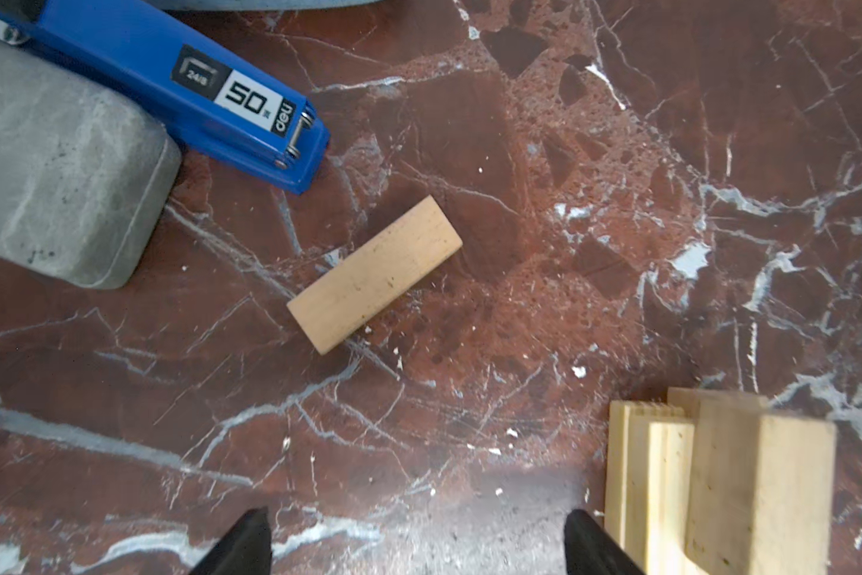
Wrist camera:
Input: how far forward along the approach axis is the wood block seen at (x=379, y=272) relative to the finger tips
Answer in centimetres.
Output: 9.7
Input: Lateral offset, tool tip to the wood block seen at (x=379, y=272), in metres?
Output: 0.016 to the left
